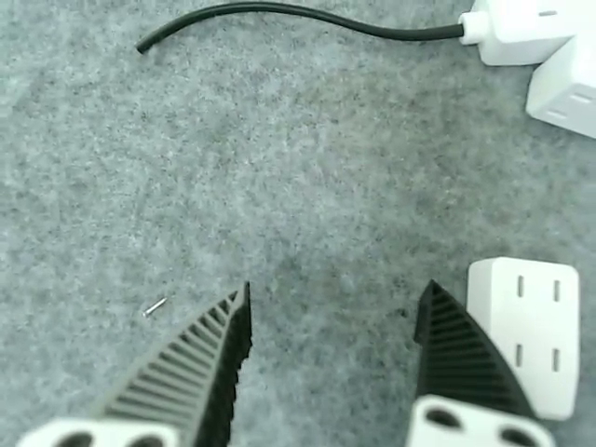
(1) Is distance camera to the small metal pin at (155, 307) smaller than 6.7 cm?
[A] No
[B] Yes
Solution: [A] No
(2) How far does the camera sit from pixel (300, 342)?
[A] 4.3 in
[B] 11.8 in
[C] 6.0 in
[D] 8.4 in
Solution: [C] 6.0 in
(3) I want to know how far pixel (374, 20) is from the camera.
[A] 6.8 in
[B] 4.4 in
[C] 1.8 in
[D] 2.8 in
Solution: [A] 6.8 in
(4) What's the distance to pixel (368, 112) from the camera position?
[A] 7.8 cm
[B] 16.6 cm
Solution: [B] 16.6 cm
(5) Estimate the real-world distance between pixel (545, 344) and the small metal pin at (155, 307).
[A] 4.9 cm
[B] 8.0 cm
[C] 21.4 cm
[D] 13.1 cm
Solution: [D] 13.1 cm
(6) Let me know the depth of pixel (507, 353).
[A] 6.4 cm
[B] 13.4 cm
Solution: [B] 13.4 cm
